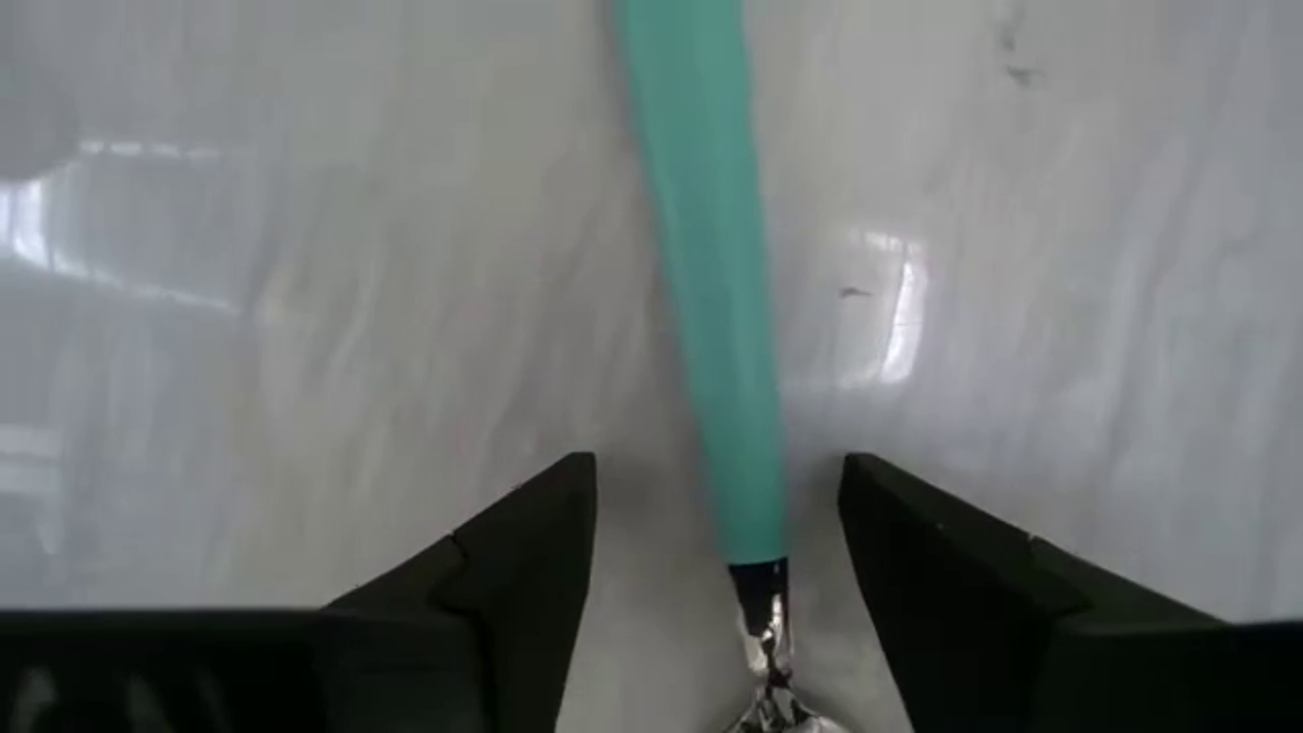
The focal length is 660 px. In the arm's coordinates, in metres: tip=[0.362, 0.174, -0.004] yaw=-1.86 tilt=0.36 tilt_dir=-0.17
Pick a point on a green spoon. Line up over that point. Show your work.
Green spoon: at (713, 306)
Spot straight below the gripper: (720, 484)
Gap right in the image ≈ -0.001 m
Gap up in the image ≈ 0.029 m
Image right, in the arm's axes = (cos(yaw), sin(yaw)) = (cos(-1.86), sin(-1.86)) = (-0.285, -0.958)
Image up, in the arm's axes = (-sin(yaw), cos(yaw)) = (0.958, -0.285)
Move = gap right · image right + gap up · image up = -0.001 · (-0.285, -0.958) + 0.029 · (0.958, -0.285) = (0.028, -0.007) m
Goal = tip + move = (0.362, 0.174) + (0.028, -0.007) = (0.390, 0.167) m
Length of the move = √(0.028² + (-0.007)²) = 0.029 m
Already lined up (within 0.02 m)? 0.029 ≥ 0.02, so no
